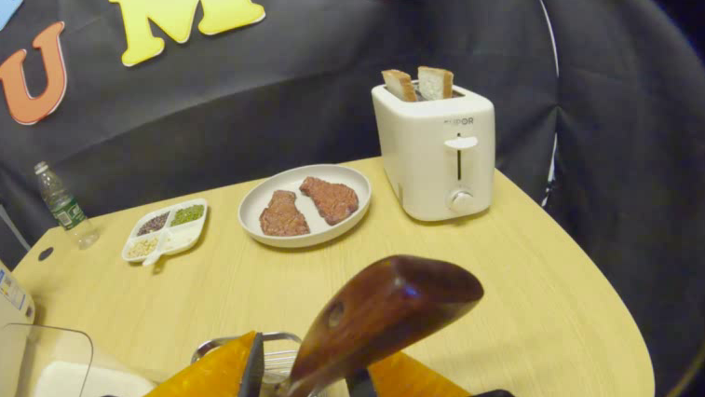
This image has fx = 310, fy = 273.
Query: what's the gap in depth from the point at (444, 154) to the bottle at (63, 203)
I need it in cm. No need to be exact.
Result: about 6 centimeters
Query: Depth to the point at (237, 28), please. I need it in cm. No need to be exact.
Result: about 52 centimeters
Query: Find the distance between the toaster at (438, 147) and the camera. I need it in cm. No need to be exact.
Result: about 32 centimeters
